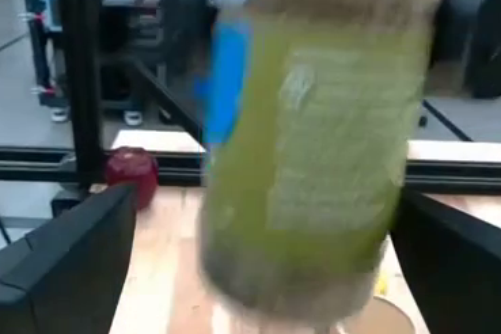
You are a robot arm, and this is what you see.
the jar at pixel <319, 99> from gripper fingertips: 4 cm.
